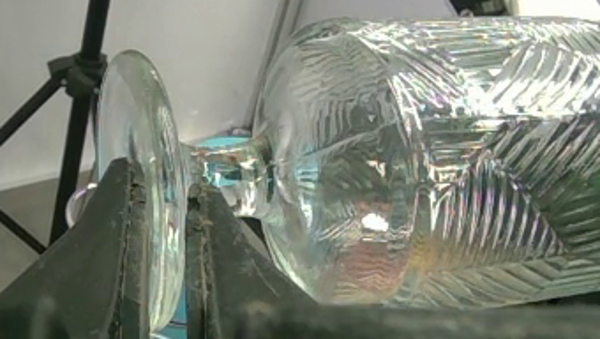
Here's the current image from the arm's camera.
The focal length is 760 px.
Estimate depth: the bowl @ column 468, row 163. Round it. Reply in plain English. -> The depth of the bowl @ column 468, row 163 is 15 cm.
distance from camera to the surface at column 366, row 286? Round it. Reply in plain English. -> The image puts the surface at column 366, row 286 at a depth of 15 cm.
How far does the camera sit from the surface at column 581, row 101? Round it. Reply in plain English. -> Relative to the camera, the surface at column 581, row 101 sits at a depth of 16 cm.
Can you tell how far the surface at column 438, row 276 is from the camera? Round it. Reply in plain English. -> The surface at column 438, row 276 sits 15 cm from the camera.
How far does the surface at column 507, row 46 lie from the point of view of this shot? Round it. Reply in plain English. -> In camera coordinates, the surface at column 507, row 46 has a depth of 16 cm.
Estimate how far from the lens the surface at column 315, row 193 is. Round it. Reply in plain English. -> Looking through the camera, the surface at column 315, row 193 is about 15 cm away.
